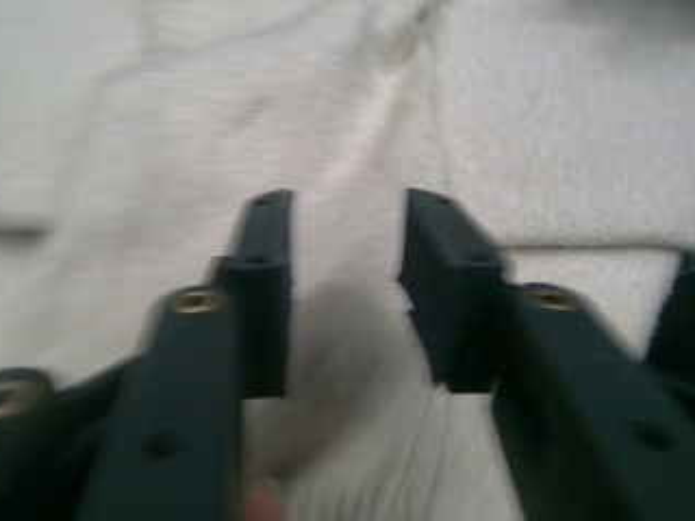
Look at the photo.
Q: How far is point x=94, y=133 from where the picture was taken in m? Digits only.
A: 0.168
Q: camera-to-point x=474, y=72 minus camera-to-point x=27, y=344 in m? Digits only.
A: 0.086
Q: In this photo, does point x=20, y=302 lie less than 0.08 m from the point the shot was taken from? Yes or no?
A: no
